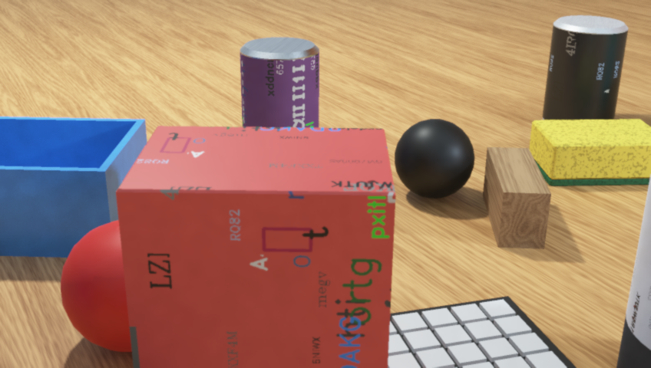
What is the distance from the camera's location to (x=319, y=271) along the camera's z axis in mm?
265

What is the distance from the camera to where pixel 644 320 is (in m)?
0.409

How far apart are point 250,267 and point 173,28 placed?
3.588 feet

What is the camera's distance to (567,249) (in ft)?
1.953

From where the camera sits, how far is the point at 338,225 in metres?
0.258

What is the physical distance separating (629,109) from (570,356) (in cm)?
52.5

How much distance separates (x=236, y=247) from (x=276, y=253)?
0.044ft

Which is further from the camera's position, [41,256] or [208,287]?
[41,256]

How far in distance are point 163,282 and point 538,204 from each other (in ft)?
1.240

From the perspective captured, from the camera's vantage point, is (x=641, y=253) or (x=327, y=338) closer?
(x=327, y=338)

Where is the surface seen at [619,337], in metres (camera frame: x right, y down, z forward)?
(0.179, 0.094, 0.488)

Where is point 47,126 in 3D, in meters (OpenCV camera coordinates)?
(-0.227, -0.047, 0.654)

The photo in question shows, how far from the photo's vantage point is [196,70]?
3.468 feet

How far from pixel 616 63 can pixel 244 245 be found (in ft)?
2.142

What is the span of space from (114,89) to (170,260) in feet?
2.470

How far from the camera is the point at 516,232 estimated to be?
0.592 m

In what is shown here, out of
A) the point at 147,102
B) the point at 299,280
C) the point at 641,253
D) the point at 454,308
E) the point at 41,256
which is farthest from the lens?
the point at 147,102

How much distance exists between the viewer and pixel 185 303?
0.270 meters

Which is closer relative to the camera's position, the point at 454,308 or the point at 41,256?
the point at 454,308

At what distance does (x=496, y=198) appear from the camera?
612 mm

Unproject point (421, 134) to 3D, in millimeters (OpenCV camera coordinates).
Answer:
(77, -40, 649)

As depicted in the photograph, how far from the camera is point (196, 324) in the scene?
27.3 centimetres

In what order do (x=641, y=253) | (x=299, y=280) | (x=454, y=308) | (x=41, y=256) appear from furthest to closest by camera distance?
(x=41, y=256), (x=454, y=308), (x=641, y=253), (x=299, y=280)
